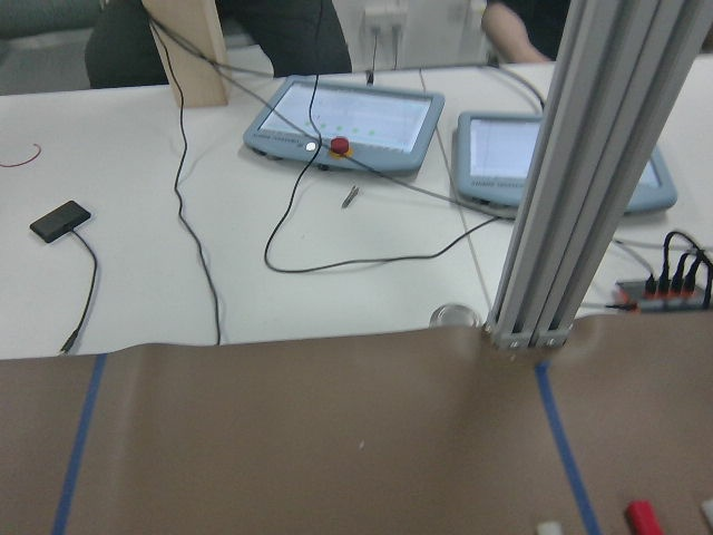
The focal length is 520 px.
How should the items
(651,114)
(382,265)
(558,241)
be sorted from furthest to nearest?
1. (382,265)
2. (558,241)
3. (651,114)

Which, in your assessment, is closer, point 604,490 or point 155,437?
point 604,490

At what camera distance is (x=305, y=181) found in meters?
0.686

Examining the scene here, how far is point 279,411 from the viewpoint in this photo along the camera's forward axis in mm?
422

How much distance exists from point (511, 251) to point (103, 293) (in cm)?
43.7

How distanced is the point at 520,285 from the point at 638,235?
0.264 meters

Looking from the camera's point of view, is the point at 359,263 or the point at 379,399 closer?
the point at 379,399

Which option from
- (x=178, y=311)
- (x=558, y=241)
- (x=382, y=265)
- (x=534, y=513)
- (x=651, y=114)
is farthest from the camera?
(x=382, y=265)

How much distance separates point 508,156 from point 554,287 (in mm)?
359

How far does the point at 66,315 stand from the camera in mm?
541

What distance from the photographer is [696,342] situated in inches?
16.00

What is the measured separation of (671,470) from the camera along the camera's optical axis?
0.366 m

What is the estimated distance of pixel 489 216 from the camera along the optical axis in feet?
2.014

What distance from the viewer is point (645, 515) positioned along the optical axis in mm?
350

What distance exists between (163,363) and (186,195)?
0.306 meters

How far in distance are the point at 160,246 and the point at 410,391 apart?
0.364 meters

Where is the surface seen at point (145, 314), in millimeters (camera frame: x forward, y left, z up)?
(528, 215, -46)

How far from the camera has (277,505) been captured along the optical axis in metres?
0.390

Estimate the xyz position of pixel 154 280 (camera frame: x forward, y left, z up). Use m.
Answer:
(0.570, 0.223, -0.012)

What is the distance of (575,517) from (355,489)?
15.6cm

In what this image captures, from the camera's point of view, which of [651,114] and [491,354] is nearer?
[651,114]

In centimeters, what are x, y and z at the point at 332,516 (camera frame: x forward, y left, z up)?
(38.2, 1.8, -18.2)

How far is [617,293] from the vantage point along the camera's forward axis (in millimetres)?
478
